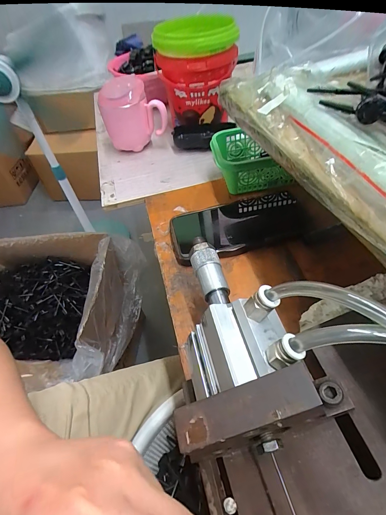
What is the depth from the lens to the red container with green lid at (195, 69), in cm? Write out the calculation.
Opposite edges: (195, 14), (195, 124)
Actual size across the view ≈ 18.8 cm
Size in the image = 124 - 14 = 110 px
Focal length ≈ 280 px
Depth = focal length * actual size / size in the image = 280 * 18.8 / 110 = 47.9 cm
